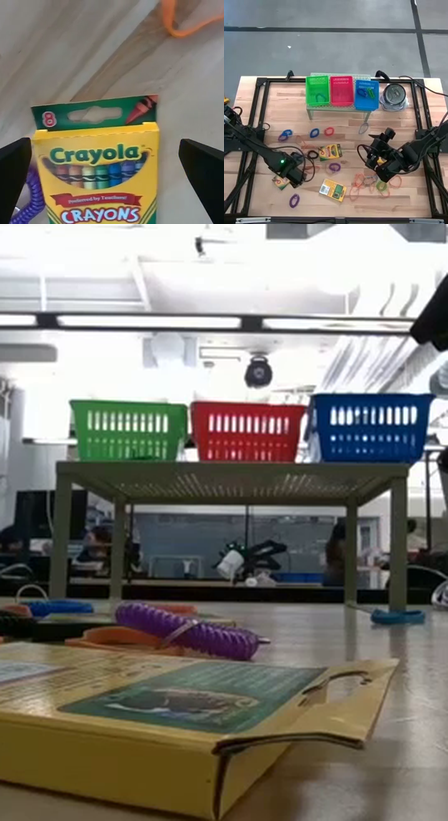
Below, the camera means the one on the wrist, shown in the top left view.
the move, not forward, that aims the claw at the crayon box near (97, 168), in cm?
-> 0.3cm to the left, then 1.6cm down
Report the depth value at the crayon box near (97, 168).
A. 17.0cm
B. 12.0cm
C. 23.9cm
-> B.
